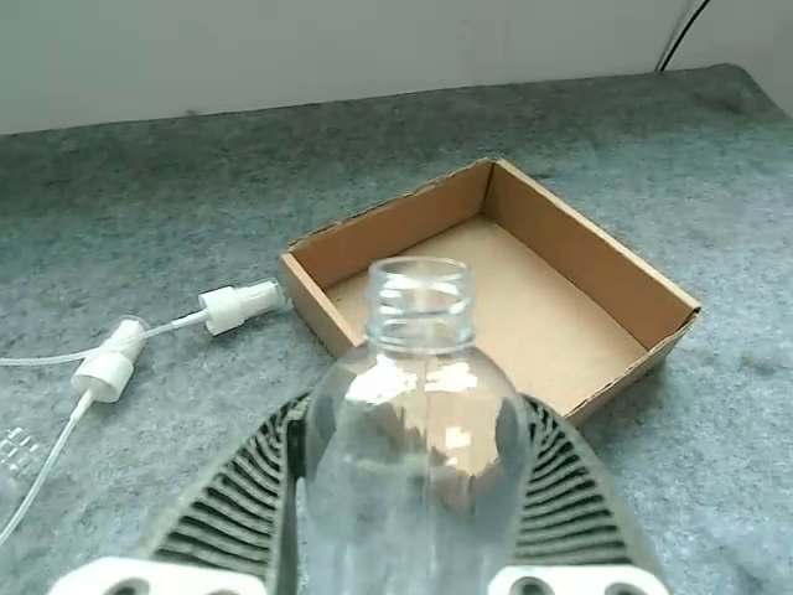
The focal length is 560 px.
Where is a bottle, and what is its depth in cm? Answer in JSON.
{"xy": [416, 486], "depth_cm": 10.0}
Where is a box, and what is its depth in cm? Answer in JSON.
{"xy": [576, 316], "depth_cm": 32.6}
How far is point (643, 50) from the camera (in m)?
0.51
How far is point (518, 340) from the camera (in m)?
0.31
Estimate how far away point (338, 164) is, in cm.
41.4
